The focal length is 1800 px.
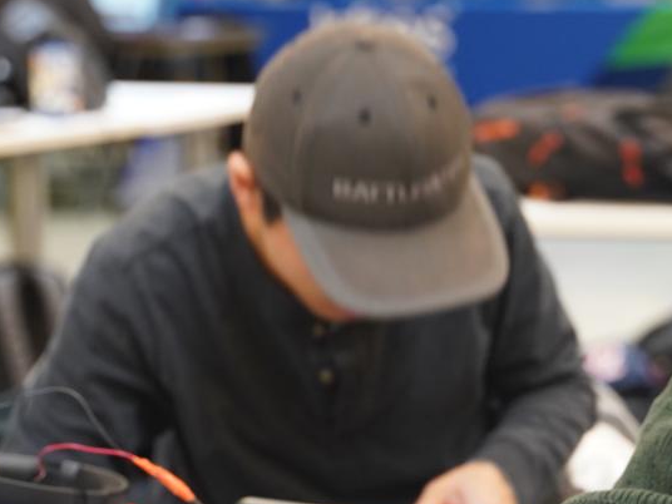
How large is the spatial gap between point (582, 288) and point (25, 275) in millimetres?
1121

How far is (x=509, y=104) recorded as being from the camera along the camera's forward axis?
374 cm

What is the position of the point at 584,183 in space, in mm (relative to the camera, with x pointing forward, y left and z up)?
(3535, -492, 135)

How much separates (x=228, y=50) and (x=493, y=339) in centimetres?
626

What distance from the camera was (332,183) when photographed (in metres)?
1.78

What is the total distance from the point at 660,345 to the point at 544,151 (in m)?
0.55

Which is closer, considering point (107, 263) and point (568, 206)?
point (107, 263)

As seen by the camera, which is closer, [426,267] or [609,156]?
[426,267]

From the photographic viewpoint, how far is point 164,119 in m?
4.65

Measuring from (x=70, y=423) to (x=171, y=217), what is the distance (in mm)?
252

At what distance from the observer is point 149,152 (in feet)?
23.1

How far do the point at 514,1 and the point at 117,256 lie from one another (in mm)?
6852

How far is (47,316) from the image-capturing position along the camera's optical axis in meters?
3.62

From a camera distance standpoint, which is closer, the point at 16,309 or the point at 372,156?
the point at 372,156

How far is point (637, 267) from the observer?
11.6ft

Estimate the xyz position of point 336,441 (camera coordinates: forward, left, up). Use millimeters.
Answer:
(1984, -1, -210)

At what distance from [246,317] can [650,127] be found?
178 cm

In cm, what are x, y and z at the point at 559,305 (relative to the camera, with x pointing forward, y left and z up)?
(214, -27, -6)

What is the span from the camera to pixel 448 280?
5.96ft

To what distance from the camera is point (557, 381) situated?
6.87 ft

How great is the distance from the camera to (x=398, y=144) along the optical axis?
179 centimetres
